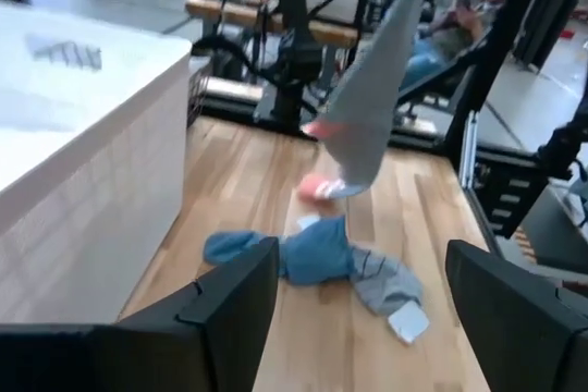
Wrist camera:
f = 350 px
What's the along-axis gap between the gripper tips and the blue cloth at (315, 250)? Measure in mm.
283 mm
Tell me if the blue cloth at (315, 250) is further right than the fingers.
no
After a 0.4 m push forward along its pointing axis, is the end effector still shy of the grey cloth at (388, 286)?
no
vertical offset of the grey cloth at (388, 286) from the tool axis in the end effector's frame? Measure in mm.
down by 190 mm
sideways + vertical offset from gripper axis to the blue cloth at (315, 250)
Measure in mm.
left by 30 mm, down by 149 mm
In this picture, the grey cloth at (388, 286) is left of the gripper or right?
right
